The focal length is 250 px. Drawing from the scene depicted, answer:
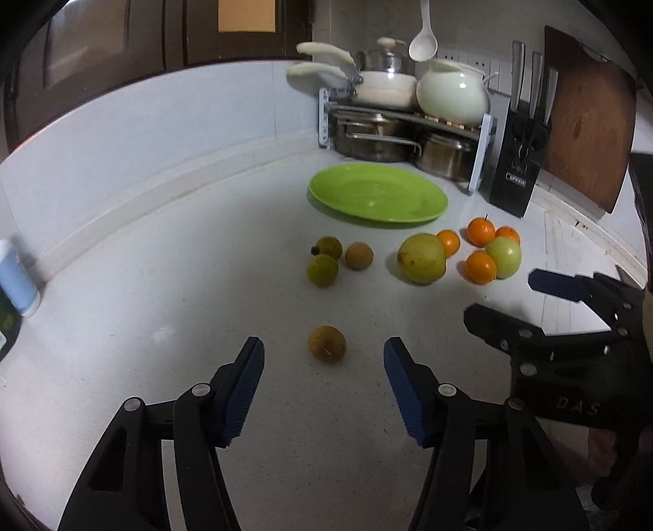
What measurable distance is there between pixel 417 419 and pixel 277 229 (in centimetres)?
28.5

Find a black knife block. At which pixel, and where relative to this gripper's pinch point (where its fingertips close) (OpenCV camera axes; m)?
(520, 163), offset (0.363, -0.244, 0.189)

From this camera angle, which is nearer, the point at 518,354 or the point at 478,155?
the point at 518,354

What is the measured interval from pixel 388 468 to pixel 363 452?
20mm

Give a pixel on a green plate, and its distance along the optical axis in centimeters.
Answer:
[377, 196], 37.9 centimeters

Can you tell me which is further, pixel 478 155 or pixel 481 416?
pixel 478 155

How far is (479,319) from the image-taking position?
4.90 inches

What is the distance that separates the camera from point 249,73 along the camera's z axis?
0.369 meters

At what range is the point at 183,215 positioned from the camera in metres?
0.355

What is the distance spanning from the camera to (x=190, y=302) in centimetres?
22.4

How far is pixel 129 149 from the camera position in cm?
28.7

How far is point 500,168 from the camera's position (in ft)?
1.171

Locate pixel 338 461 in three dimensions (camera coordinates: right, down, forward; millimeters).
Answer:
(9, 116, 128)

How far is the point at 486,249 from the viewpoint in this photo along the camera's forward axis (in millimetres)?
251

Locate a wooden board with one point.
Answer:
[587, 118]

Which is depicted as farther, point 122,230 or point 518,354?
point 122,230

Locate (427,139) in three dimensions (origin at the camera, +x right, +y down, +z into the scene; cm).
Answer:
(22.1, -29.3, 44.4)

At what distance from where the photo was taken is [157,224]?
1.112ft

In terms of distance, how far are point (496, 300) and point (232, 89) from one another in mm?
558

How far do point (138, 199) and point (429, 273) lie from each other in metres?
0.464
